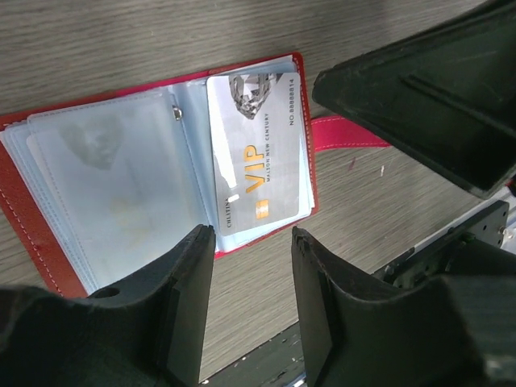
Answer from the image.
Looking at the image, how far left or right of the fingertips is the pale credit card at (255, 109)? Reply in plain English. Answer: Close to 2 mm to the right.
So how far away from us is the pale credit card at (255, 109) in this picture? Reply in plain English. Answer: The pale credit card at (255, 109) sits about 169 mm away.
